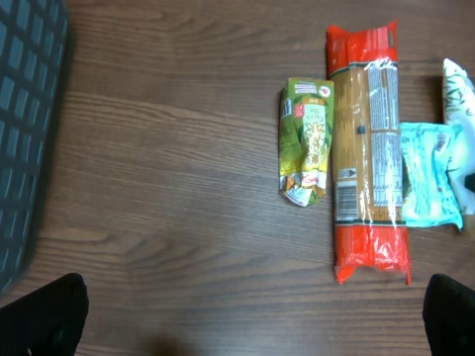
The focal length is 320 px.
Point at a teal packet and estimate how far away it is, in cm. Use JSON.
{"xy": [430, 204], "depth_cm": 36.3}
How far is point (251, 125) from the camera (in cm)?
39.5
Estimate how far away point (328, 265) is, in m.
0.378
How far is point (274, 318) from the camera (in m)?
0.367
